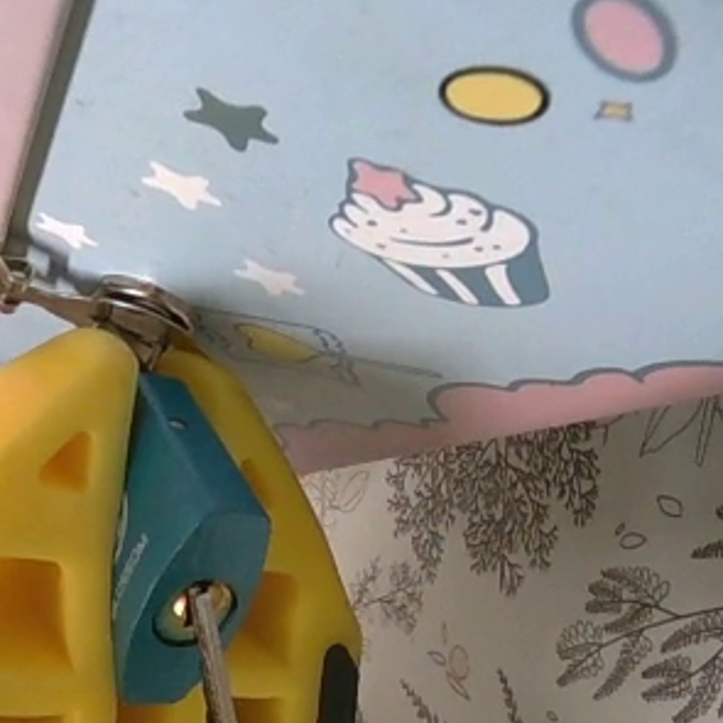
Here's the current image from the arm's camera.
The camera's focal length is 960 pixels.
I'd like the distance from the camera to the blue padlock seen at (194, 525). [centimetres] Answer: 8.6
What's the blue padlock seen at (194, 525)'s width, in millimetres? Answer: 14
